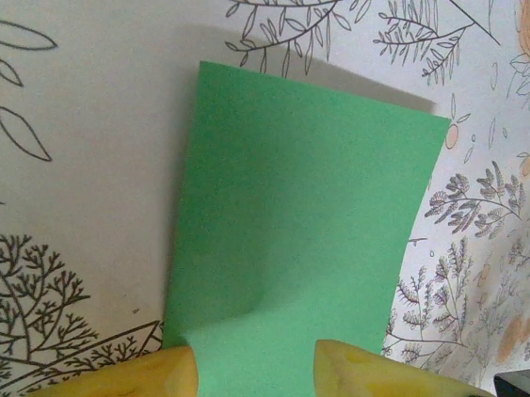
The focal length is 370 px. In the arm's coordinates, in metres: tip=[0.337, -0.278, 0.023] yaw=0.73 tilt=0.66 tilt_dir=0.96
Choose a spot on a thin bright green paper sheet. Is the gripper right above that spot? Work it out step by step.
Thin bright green paper sheet: at (307, 176)
Spot straight below the gripper: (235, 346)
Error right in the image: about 0.022 m
Error up in the image: about 0.044 m
Image right, in the arm's axes = (cos(yaw), sin(yaw)) = (cos(0.73), sin(0.73)) = (0.745, 0.667)
Image up, in the arm's axes = (-sin(yaw), cos(yaw)) = (-0.667, 0.745)
Move = error right * image right + error up * image up = 0.022 * (0.745, 0.667) + 0.044 * (-0.667, 0.745) = (-0.013, 0.047) m
Goal = tip + move = (0.337, -0.278) + (-0.013, 0.047) = (0.324, -0.231) m
Distance to move = sqrt((-0.013)^2 + 0.047^2) = 0.049 m
Lined up (within 0.02 m)? 0.049 >= 0.02, so no
